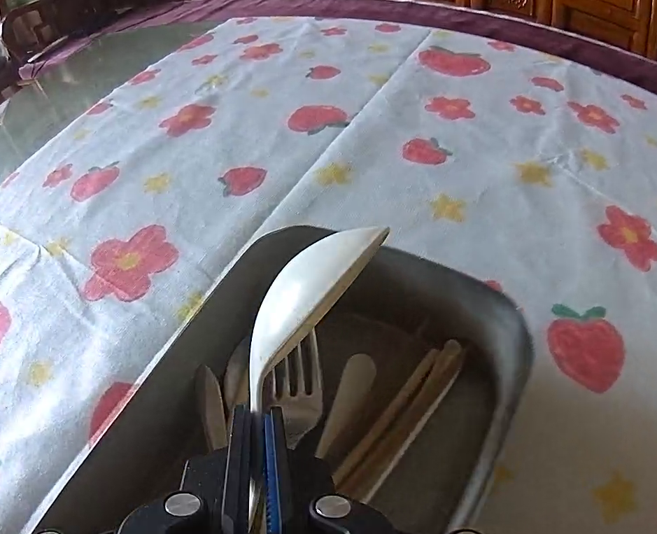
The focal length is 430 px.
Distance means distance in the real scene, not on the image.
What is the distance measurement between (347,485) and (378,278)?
0.287ft

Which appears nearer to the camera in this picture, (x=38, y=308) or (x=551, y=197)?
(x=38, y=308)

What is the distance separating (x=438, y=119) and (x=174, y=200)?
223 millimetres

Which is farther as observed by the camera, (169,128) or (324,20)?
(324,20)

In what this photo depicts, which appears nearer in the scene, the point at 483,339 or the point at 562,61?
the point at 483,339

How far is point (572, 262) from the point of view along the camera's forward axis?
0.23 meters

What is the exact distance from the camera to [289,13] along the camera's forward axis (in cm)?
95.2

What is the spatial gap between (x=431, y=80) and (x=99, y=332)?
366 mm

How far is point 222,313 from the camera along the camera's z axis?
17.3 cm

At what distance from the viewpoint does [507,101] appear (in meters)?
0.36

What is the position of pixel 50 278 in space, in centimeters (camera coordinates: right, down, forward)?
(-19.4, 0.4, 25.9)

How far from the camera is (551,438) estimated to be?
16.8cm

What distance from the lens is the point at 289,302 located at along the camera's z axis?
0.14 metres

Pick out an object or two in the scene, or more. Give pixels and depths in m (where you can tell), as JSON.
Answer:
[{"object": "metal tray", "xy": [515, 347], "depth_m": 0.150}, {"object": "white ceramic spoon", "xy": [301, 291], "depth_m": 0.137}, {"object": "fork", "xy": [298, 375]}]

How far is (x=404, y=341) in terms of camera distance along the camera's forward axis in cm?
20.2

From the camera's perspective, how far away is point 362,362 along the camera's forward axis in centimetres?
18.9

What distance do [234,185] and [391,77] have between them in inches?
8.42

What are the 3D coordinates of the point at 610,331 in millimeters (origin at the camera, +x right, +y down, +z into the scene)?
(159, 30, 201)
